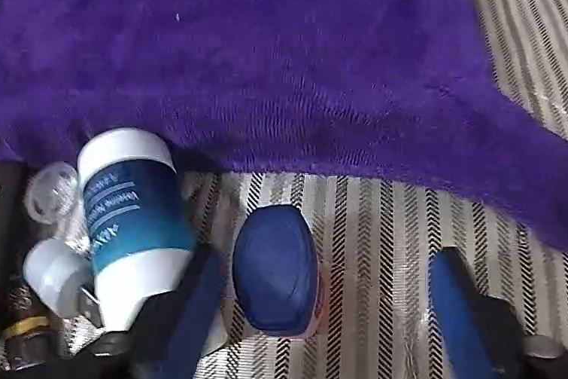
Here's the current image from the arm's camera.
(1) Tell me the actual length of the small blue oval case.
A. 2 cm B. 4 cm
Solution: B. 4 cm
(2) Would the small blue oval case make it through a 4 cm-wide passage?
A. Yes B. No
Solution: A. Yes
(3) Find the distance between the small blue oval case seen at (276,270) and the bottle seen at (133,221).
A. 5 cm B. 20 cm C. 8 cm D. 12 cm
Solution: A. 5 cm
